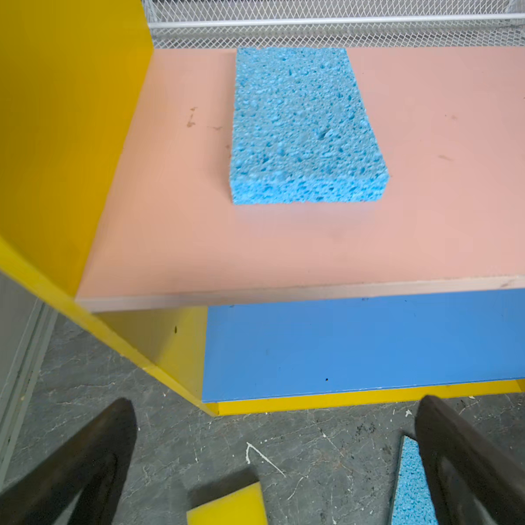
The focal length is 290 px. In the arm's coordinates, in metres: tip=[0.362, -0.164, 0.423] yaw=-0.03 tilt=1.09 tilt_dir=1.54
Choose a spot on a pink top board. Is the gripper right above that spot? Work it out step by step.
Pink top board: at (493, 182)
Spot straight below the gripper: (271, 463)
Error right in the picture: about 0.121 m
Error up in the picture: about 0.107 m
Picture right, in the arm's axes = (cos(yaw), sin(yaw)) = (cos(-0.03), sin(-0.03)) = (1.000, -0.030)
Picture up, in the arm's axes = (-sin(yaw), cos(yaw)) = (0.030, 1.000)
Move = error right * picture right + error up * picture up = 0.121 * (1.000, -0.030) + 0.107 * (0.030, 1.000) = (0.124, 0.103) m
Goal = tip + move = (0.362, -0.164) + (0.124, 0.103) = (0.486, -0.061) m
Length of the move = sqrt(0.124^2 + 0.103^2) = 0.161 m
Lined up (within 0.02 m)? 0.161 >= 0.02, so no
